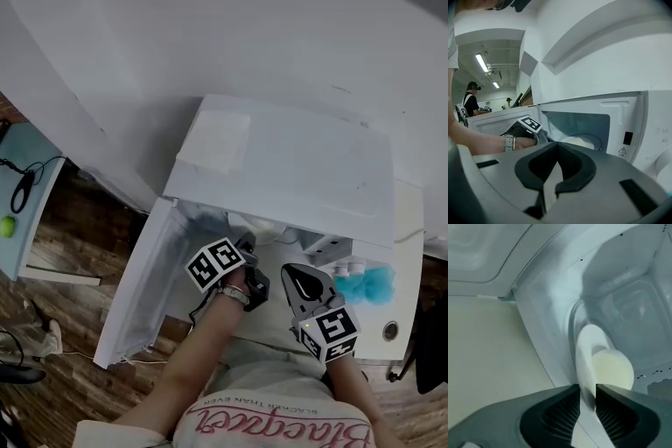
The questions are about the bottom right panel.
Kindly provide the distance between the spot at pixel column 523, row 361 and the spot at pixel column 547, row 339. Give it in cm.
4.5 cm.
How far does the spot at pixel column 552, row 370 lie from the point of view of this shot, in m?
0.120 m.
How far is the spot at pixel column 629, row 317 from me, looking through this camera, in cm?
26.7 cm.
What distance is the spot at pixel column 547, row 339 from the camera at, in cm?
11.3 cm.
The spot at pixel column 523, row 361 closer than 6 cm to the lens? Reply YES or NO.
NO.
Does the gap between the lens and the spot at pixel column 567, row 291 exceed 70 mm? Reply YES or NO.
YES.
